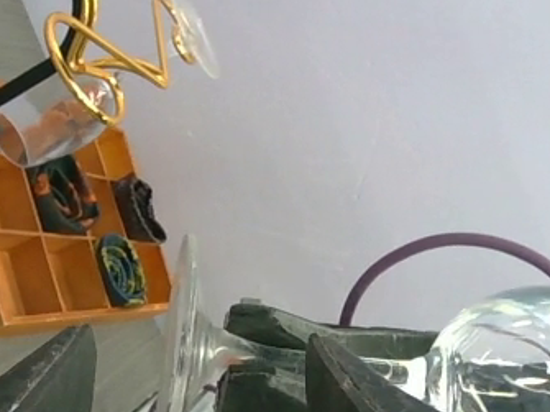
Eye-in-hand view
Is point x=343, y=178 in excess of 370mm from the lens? yes
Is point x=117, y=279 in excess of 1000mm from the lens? no
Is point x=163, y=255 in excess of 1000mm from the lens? no
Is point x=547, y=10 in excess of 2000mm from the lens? no
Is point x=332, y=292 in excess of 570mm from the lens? yes
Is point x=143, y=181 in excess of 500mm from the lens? yes
